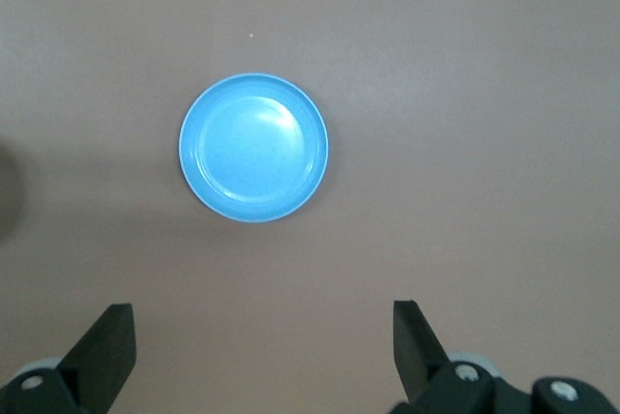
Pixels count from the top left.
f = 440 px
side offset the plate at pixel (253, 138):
Left: 0.04 m.
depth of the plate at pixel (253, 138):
0.60 m.
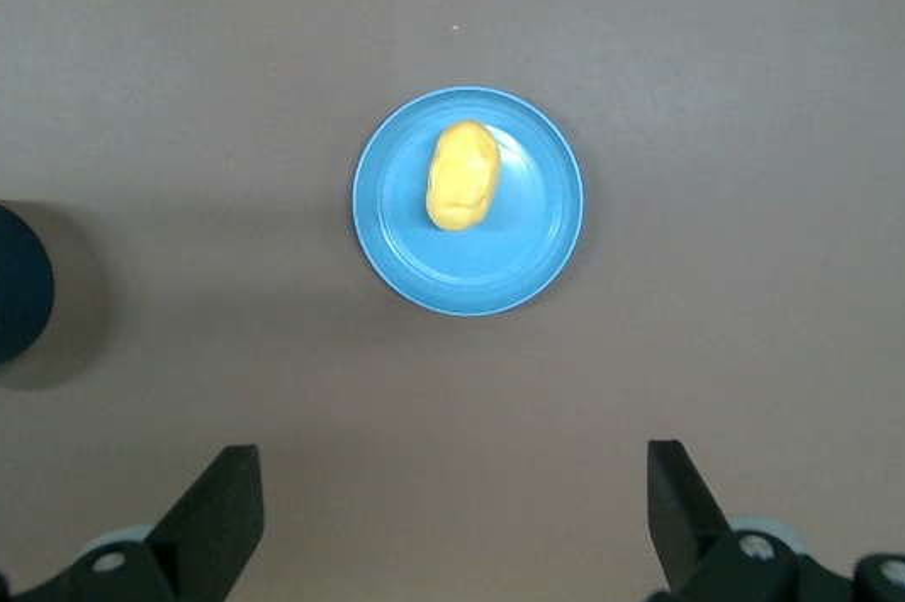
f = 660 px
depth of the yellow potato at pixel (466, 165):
0.53 m.
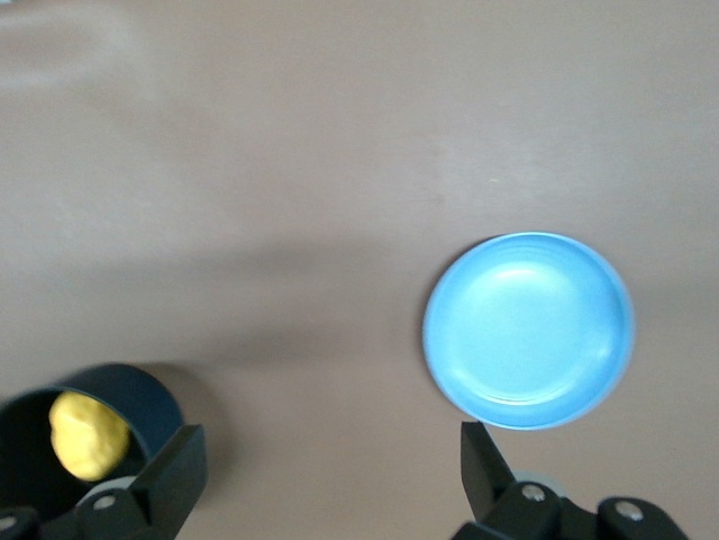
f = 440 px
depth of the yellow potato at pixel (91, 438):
0.43 m.
